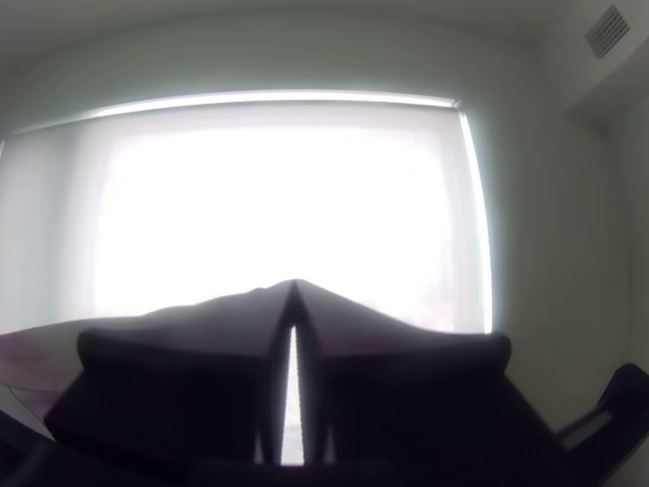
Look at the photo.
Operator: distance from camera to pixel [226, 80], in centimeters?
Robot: 79.9
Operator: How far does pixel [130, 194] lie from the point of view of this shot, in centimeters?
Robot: 76.9
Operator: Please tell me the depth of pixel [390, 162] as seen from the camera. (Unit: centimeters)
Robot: 83.4
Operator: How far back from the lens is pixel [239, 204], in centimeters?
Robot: 79.3
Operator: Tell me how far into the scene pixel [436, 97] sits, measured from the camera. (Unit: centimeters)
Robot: 83.7
